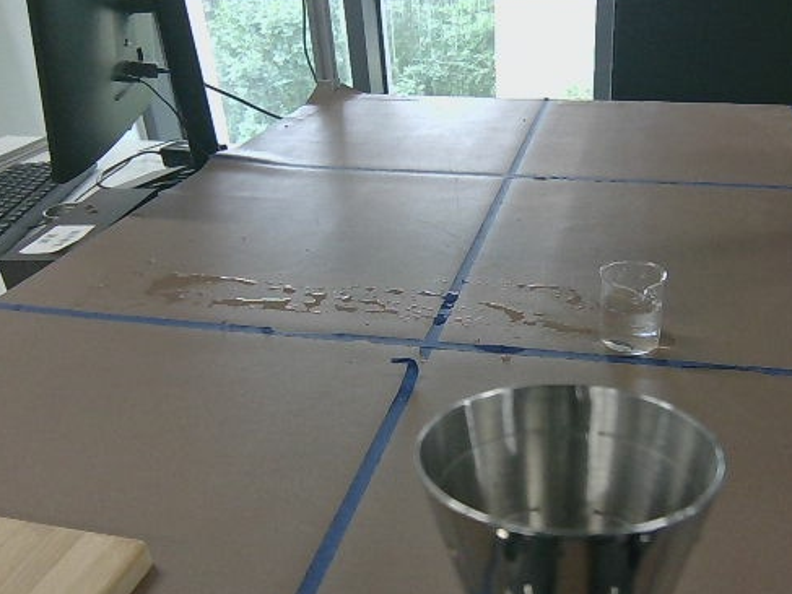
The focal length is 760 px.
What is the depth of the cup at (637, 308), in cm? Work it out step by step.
Physical size ≈ 4.7 cm
Endpoints: (600, 308), (662, 308)
Apparent size = 662 - 600 = 62 px
Distance = focal length · physical size / apparent size = 760 · 4.7 / 62 = 57.6 cm
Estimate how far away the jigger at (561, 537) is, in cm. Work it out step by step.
Physical size ≈ 6.5 cm
Endpoints: (443, 537), (695, 537)
Apparent size = 695 - 443 = 252 px
Distance = focal length · physical size / apparent size = 760 · 6.5 / 252 = 19.6 cm
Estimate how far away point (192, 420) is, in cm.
50.9
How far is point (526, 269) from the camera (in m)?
0.708
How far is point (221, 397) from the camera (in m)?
0.532
